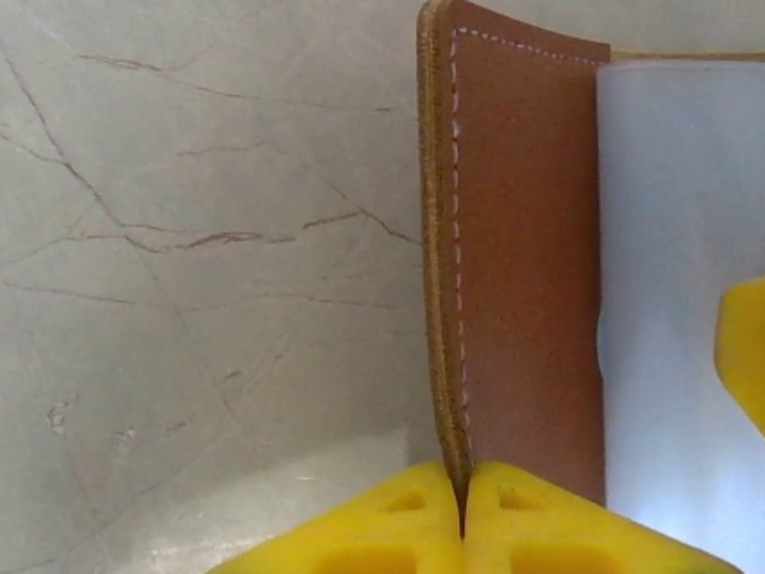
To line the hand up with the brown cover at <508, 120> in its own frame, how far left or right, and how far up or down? It's 0.8 cm to the right and 4.0 cm up.
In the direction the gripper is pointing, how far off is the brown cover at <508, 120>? I'd say 4.1 cm.
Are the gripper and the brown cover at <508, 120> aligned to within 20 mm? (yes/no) no
